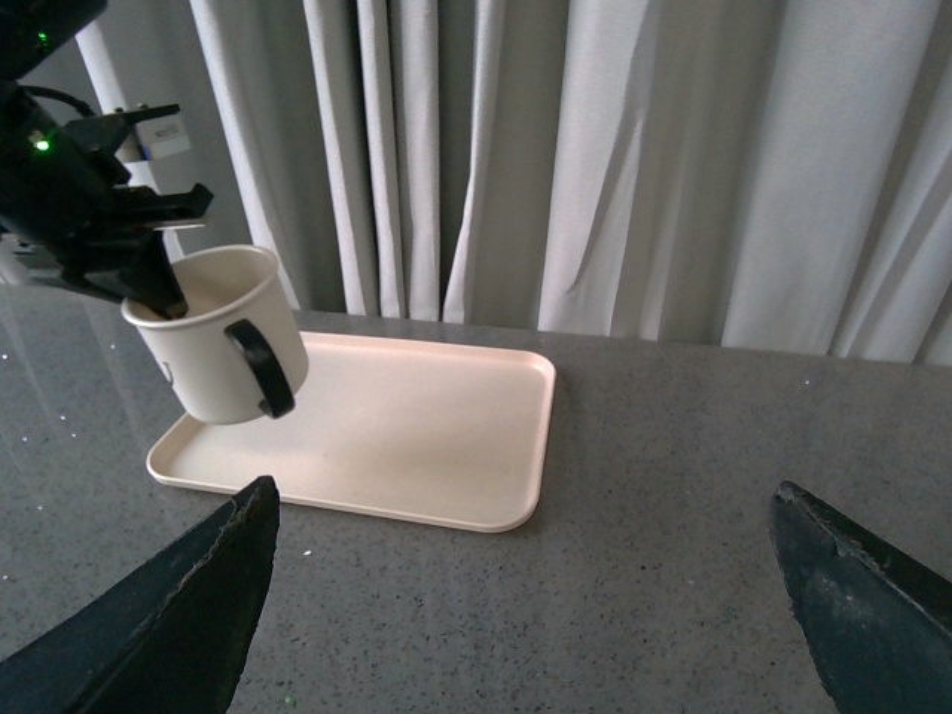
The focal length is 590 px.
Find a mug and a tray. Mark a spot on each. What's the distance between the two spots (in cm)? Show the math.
Mug: pixel (232, 357), depth ~ 34.1 cm
Tray: pixel (424, 432), depth ~ 49.8 cm
Gap in the image plane ~ 11.5 cm
Depth gap = 49.8 - 34.1 = 15.7 cm
Distance = sqrt(gap in the image plane**2 + depth gap**2) = sqrt(11.5**2 + 15.7**2) = 19.5 cm
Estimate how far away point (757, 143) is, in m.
0.507
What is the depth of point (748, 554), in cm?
38.9
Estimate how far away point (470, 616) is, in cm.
35.4
